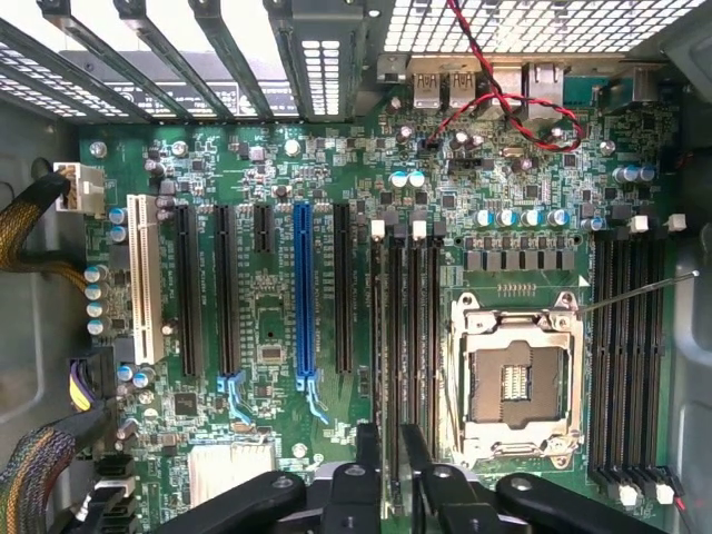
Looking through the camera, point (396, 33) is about 176 mm away.
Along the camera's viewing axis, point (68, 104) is 193 mm out.
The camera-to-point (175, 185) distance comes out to 229 mm.
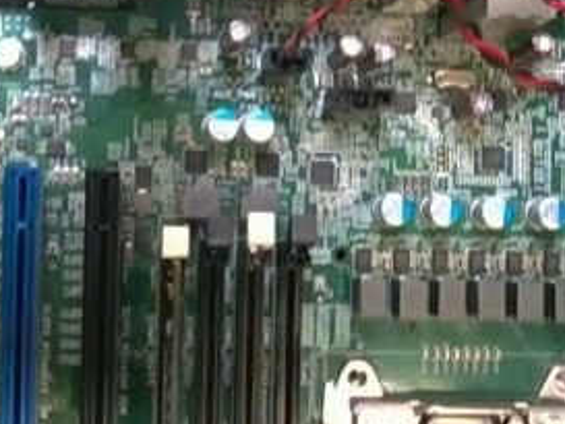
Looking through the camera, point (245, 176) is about 215 mm away.
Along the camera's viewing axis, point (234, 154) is 216 mm out.
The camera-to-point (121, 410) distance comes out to 209 mm.
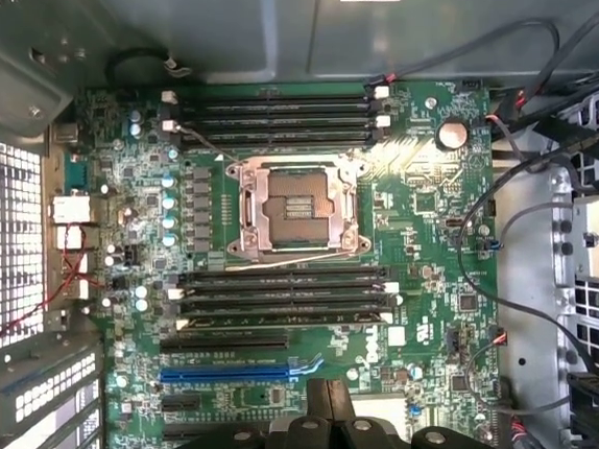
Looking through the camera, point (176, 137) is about 281 mm away.
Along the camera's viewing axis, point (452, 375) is 298 mm out.
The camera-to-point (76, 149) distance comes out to 288 mm.
